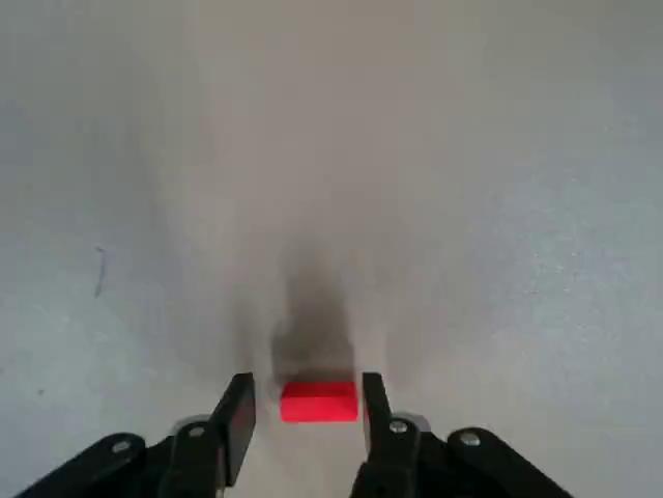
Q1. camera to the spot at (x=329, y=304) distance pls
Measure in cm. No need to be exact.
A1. Around 17 centimeters

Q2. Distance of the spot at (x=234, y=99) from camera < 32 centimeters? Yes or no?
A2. Yes

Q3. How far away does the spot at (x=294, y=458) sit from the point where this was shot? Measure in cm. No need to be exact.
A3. Around 18 centimeters

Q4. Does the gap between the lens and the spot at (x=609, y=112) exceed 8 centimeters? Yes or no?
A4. Yes

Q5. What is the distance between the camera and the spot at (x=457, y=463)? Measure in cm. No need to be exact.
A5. Around 10 centimeters

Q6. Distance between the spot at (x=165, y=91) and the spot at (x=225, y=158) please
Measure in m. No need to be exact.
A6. Around 0.03 meters

